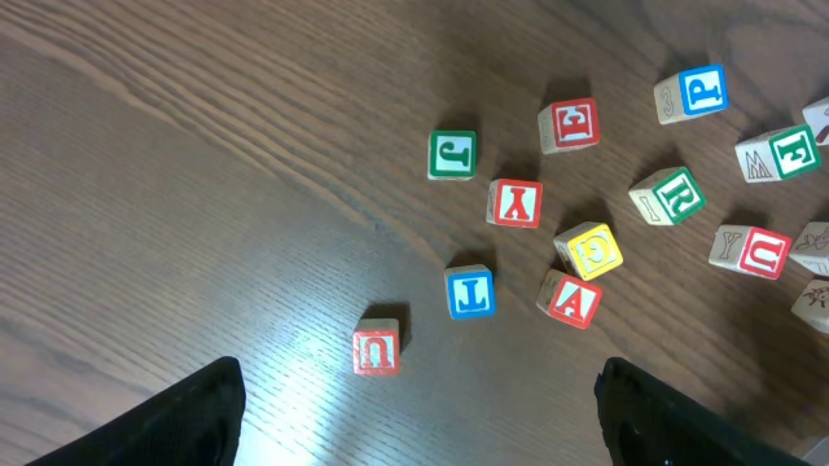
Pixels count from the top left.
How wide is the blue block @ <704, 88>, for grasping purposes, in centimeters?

3.0

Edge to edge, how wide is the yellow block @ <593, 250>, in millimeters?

31

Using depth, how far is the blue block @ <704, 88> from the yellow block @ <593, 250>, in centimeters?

12.8

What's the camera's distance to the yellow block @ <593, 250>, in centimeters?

28.1

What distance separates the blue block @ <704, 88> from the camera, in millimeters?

275

